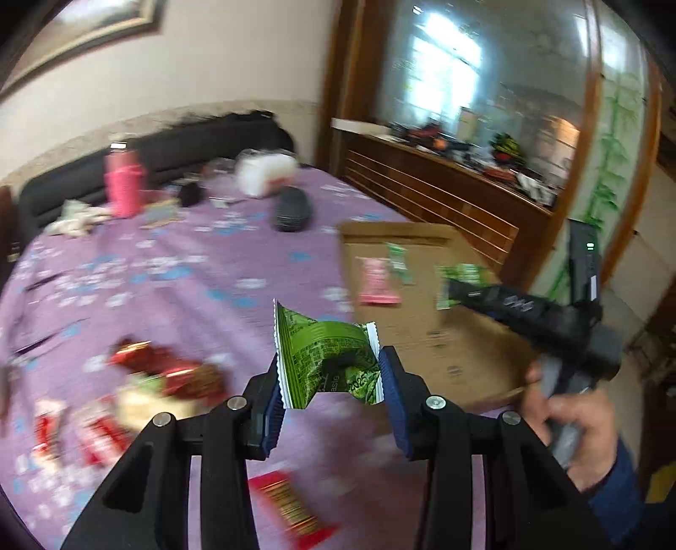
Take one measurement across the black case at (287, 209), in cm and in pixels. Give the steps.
Actual span: about 6.9 cm
Endpoints: (273, 209), (313, 209)
Span in the image = 313 - 273 = 40 px
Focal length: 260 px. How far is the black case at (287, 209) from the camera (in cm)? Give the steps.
Distance from the camera = focal length * actual span / span in the image = 260 * 6.9 / 40 = 44.9 cm
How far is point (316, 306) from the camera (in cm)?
29.8
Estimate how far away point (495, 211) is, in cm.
78.6
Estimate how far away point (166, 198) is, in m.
0.48
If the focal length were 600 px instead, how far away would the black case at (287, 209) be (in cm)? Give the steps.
Distance from the camera = focal length * actual span / span in the image = 600 * 6.9 / 40 = 103.5 cm
